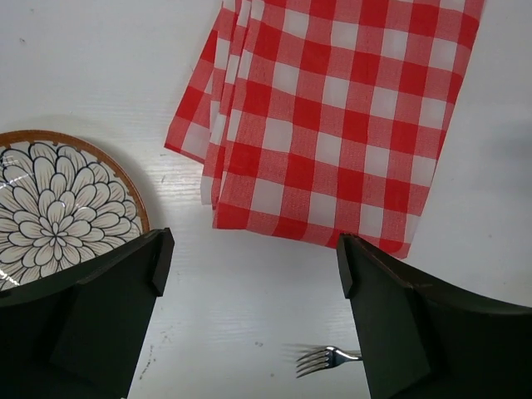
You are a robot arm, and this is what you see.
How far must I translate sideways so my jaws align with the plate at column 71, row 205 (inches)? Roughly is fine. Left: 8 inches
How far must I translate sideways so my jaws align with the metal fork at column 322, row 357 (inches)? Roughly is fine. Right: 3 inches
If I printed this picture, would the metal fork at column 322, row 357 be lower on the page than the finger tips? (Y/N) Y
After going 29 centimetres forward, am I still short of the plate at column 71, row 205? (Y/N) N
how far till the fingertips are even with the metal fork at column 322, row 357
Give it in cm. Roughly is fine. 2 centimetres
